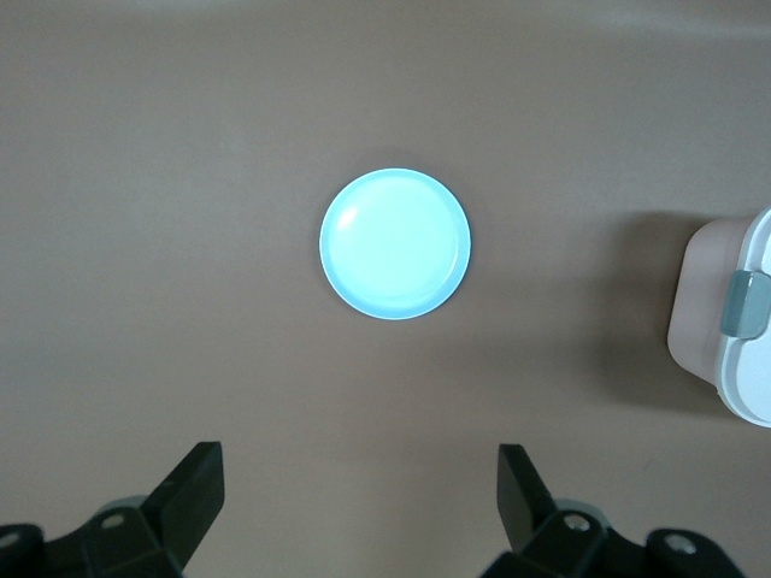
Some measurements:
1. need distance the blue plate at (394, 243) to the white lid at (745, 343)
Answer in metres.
0.384
